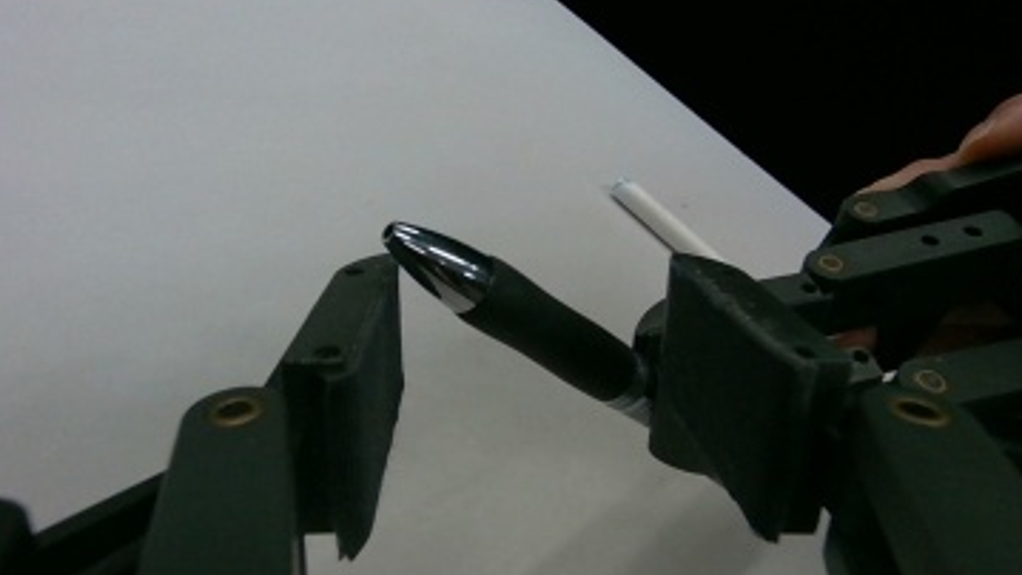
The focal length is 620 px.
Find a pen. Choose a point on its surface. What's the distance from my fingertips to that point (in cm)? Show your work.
Where the fingertips would meet: pixel (535, 300), depth ≈ 11.4 cm
Pen: pixel (522, 317), depth ≈ 9.9 cm
Ahead = object depth - fingertip depth = 9.9 - 11.4 = -1.5 cm
Right of the fingertips ≈ -0.3 cm
Down from the fingertips ≈ 0.2 cm
Distance = √(ahead² + right² + down²) = √((-1.5)² + (-0.3)² + 0.2²) = 1.5 cm
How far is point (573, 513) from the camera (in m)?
0.18
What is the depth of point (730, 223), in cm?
37.9
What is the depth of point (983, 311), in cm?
14.4
